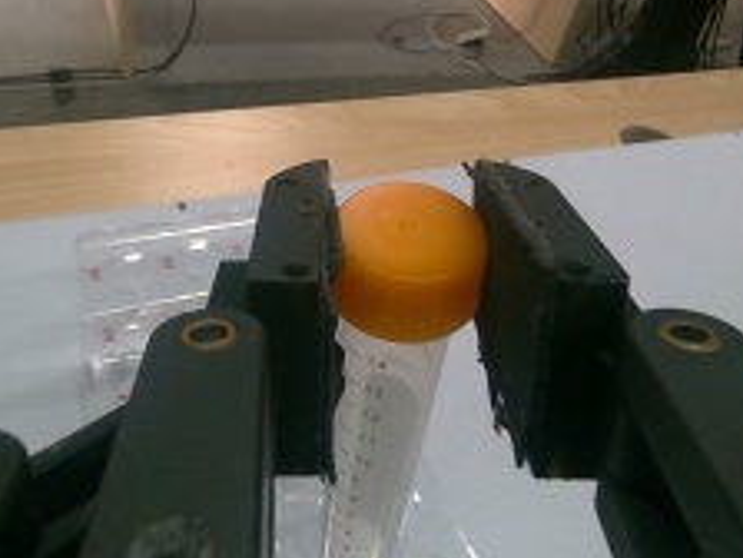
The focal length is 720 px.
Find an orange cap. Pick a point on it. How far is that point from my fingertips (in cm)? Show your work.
Where the fingertips would meet: at (388, 260), depth ≈ 11.4 cm
Orange cap: at (412, 234), depth ≈ 9.5 cm
Ahead = object depth - fingertip depth = 9.5 - 11.4 = -1.9 cm
Right of the fingertips ≈ 0.2 cm
Down from the fingertips ≈ -0.5 cm
Total distance = √(ahead² + right² + down²) = √((-1.9)² + 0.2² + (-0.5)²) = 2.0 cm
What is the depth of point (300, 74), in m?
1.73
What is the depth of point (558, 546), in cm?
26.5
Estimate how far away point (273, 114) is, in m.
0.47
